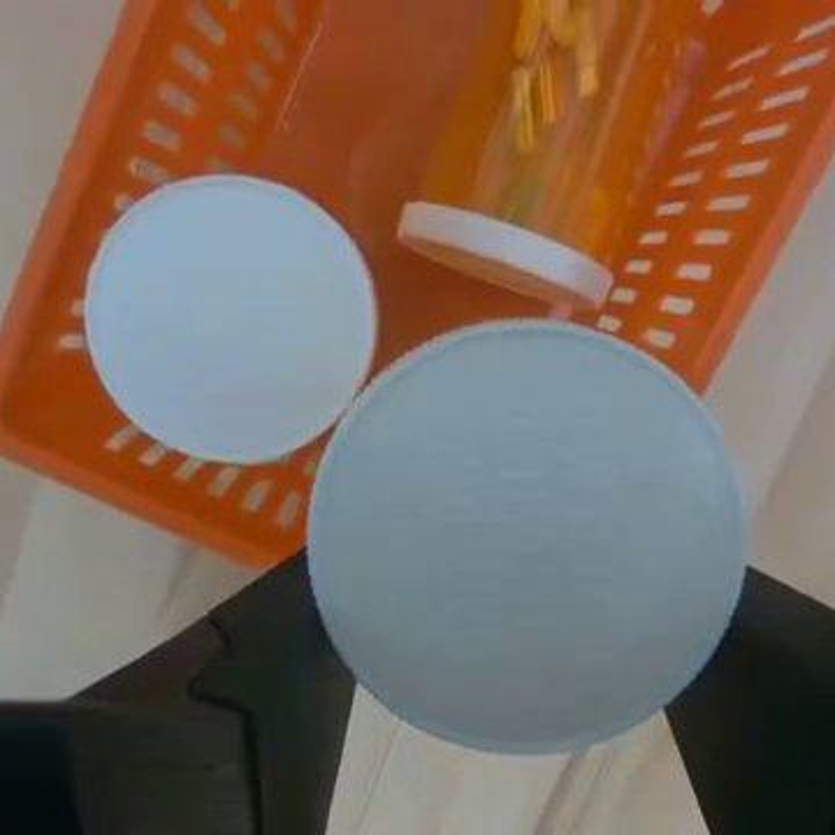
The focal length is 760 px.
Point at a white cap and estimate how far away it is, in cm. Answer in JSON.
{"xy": [228, 286], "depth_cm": 11.6}
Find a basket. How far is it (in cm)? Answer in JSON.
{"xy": [233, 91], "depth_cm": 15.3}
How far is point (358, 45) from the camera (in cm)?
17.3
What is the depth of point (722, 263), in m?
0.131
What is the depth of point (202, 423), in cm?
11.9
